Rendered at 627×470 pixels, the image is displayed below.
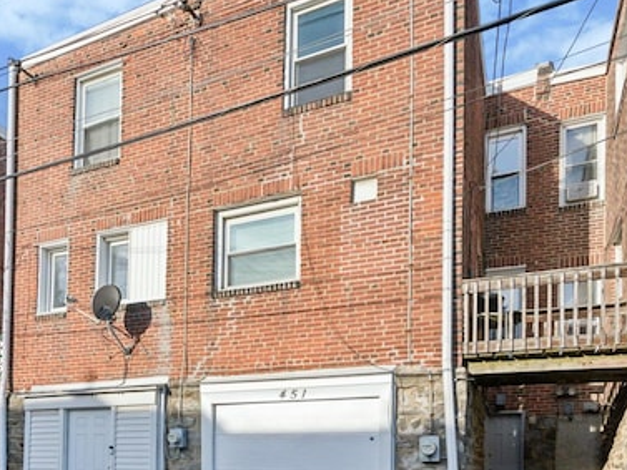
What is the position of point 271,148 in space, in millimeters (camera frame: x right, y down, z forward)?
(-627, -1279, 10528)

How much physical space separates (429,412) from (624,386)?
329 centimetres

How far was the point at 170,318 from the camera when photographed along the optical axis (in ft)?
35.3

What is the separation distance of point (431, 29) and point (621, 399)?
607cm

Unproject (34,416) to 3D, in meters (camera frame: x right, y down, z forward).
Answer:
(-4.84, 3.13, 11.74)

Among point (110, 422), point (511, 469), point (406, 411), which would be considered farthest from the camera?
point (511, 469)

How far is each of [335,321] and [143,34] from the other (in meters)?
6.11

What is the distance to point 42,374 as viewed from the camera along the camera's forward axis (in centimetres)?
1182

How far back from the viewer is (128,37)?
40.0ft

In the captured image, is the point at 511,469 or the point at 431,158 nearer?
the point at 431,158

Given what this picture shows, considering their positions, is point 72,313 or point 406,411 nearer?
point 406,411

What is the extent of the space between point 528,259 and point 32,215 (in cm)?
953

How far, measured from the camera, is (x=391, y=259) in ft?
30.9

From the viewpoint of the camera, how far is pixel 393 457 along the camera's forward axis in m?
8.77

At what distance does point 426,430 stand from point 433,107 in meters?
4.24

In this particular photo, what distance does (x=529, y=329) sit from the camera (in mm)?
9053

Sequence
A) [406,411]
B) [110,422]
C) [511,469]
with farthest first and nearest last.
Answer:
[511,469]
[110,422]
[406,411]

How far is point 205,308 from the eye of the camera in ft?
34.5

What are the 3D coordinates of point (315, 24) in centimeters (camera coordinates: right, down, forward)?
(1, -316, 1079)

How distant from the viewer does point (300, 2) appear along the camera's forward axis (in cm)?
1074

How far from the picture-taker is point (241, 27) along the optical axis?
36.7ft

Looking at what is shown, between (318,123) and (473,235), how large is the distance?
2.86 metres

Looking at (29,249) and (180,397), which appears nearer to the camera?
(180,397)
